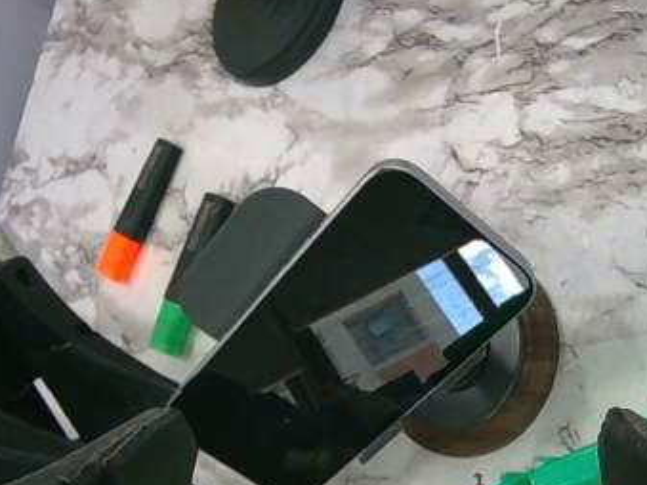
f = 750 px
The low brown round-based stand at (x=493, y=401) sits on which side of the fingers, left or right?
right
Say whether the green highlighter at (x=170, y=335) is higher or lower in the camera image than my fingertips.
Higher.
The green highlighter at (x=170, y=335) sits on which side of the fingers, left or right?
left
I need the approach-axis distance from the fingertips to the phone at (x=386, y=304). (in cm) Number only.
9.2
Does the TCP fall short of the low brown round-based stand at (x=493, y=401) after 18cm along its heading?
No.
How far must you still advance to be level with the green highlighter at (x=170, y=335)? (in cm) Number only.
22.0
